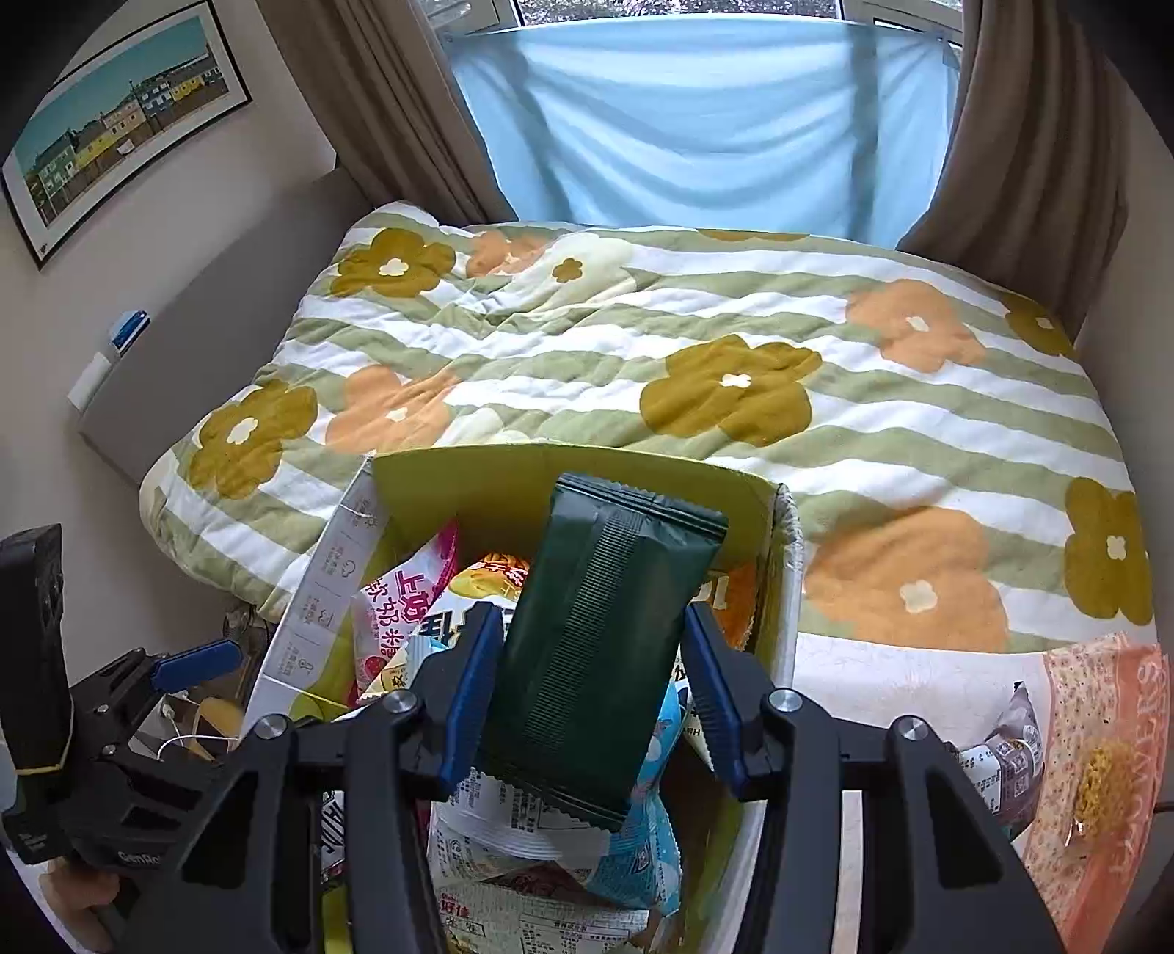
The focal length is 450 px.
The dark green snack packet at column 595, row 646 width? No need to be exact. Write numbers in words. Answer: two inches
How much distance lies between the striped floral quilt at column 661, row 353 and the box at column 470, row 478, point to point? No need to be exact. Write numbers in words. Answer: twenty-one inches
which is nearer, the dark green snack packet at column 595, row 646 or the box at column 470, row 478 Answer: the dark green snack packet
